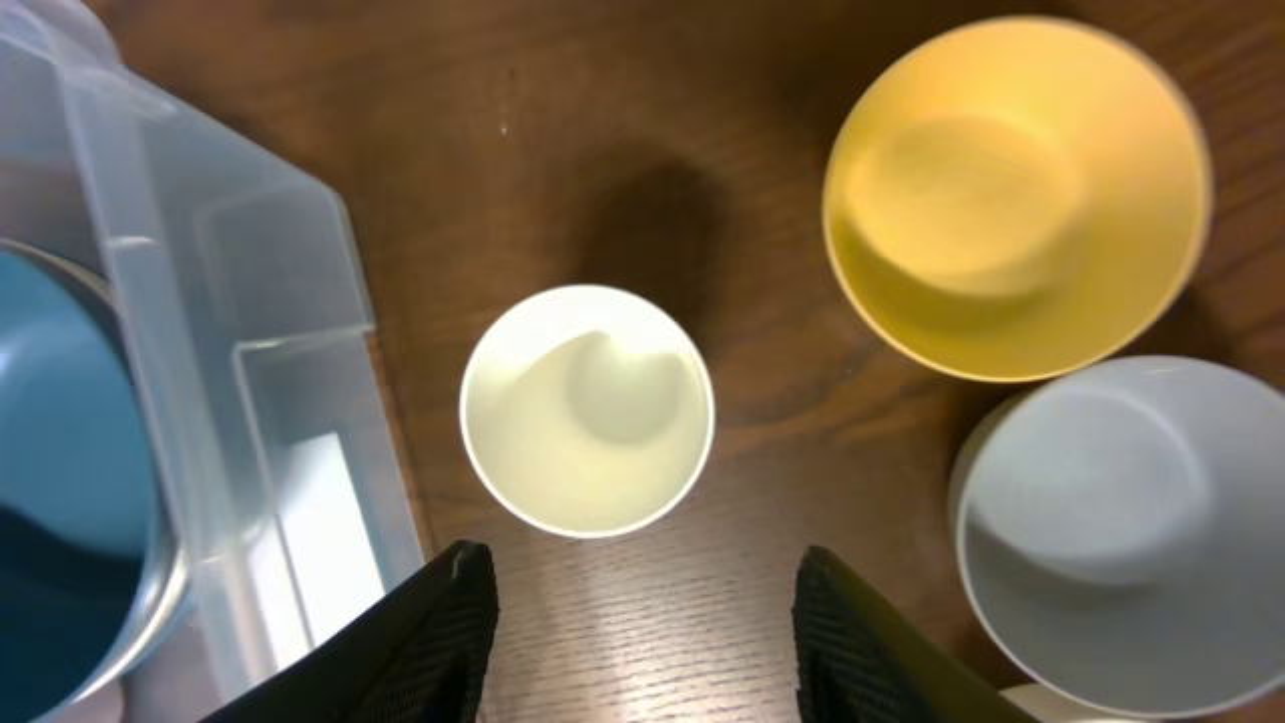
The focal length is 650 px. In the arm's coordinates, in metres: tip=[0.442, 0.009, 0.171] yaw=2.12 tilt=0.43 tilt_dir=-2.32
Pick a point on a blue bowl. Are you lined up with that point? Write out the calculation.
Blue bowl: pixel (77, 474)
Spot straight below the gripper: (679, 472)
Gap right in the image ~ -0.261 m
Gap up in the image ~ -0.018 m
Image right, in the arm's axes = (cos(yaw), sin(yaw)) = (cos(2.12), sin(2.12)) = (-0.522, 0.853)
Image up, in the arm's axes = (-sin(yaw), cos(yaw)) = (-0.853, -0.522)
Move = gap right * image right + gap up * image up = -0.261 * (-0.522, 0.853) + (-0.018) * (-0.853, -0.522) = (0.152, -0.213) m
New position = tip + move = (0.442, 0.009) + (0.152, -0.213) = (0.594, -0.204) m
Distance to move = sqrt(0.152**2 + (-0.213)**2) = 0.262 m
Lined up (within 0.02 m)? 0.262 >= 0.02, so no
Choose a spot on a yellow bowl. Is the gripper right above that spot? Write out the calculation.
Yellow bowl: pixel (1018, 193)
Spot straight below the gripper: (679, 472)
Gap right in the image ~ 0.127 m
Gap up in the image ~ 0.098 m
Image right, in the arm's axes = (cos(yaw), sin(yaw)) = (cos(2.12), sin(2.12)) = (-0.522, 0.853)
Image up, in the arm's axes = (-sin(yaw), cos(yaw)) = (-0.853, -0.522)
Move = gap right * image right + gap up * image up = 0.127 * (-0.522, 0.853) + 0.098 * (-0.853, -0.522) = (-0.150, 0.057) m
New position = tip + move = (0.442, 0.009) + (-0.150, 0.057) = (0.292, 0.066) m
Distance to move = sqrt((-0.150)**2 + 0.057**2) = 0.160 m
Lined up (within 0.02 m)? 0.160 >= 0.02, so no
